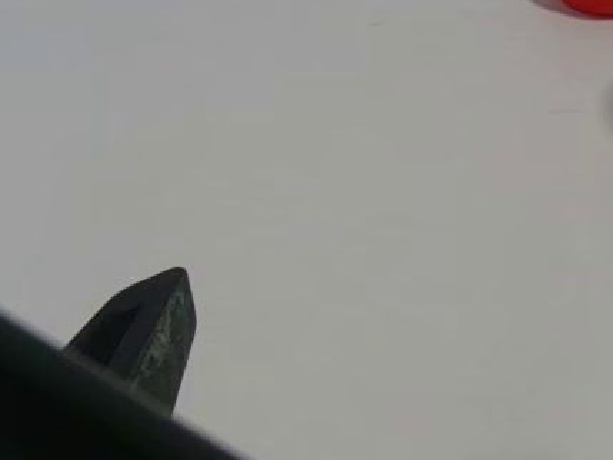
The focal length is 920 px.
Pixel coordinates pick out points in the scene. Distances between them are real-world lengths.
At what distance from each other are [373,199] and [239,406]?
0.268ft

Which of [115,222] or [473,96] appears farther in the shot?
[473,96]

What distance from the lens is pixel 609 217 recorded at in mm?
253

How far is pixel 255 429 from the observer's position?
0.211 m

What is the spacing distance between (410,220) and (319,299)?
1.55 inches

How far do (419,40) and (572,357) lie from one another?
0.532 feet

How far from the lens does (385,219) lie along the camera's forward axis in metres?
0.264

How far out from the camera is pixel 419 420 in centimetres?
20.6

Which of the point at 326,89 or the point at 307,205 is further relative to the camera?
the point at 326,89

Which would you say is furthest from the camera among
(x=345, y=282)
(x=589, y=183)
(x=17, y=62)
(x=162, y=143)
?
(x=17, y=62)

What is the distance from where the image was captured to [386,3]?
36.7 cm

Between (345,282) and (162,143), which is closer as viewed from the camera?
(345,282)

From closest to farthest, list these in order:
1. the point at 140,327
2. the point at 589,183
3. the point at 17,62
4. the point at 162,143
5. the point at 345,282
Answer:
the point at 140,327 < the point at 345,282 < the point at 589,183 < the point at 162,143 < the point at 17,62

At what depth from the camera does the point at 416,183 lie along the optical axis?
27.5 centimetres

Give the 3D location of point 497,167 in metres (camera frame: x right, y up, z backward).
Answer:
(0.058, 0.019, -0.277)

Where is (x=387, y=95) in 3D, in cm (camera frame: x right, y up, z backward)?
(2.8, 4.5, -31.5)

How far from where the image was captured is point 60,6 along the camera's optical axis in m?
0.390

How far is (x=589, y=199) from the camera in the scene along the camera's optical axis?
26.0cm

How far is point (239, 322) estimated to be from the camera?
0.239m

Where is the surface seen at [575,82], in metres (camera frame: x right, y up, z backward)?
(0.092, 0.051, -0.310)

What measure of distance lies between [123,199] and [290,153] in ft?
0.169

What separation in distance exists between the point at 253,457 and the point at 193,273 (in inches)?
2.62

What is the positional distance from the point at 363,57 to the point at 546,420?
0.568 ft
